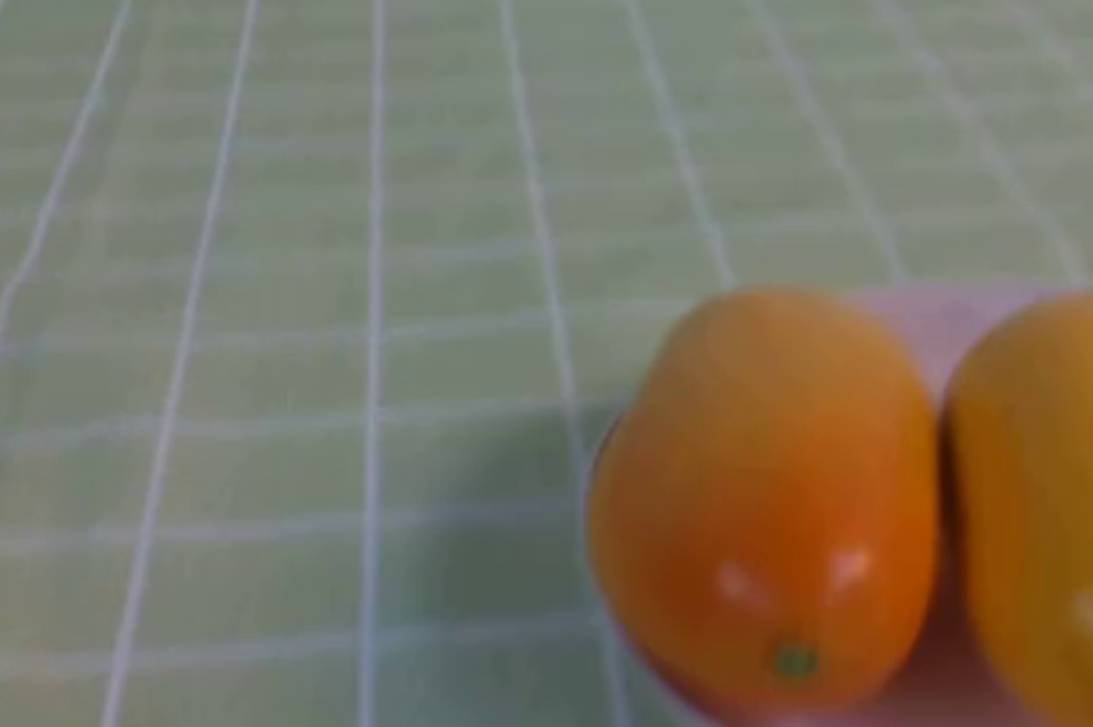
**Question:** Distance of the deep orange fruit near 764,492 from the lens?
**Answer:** 274 millimeters

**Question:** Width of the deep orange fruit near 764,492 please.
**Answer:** 64 millimeters

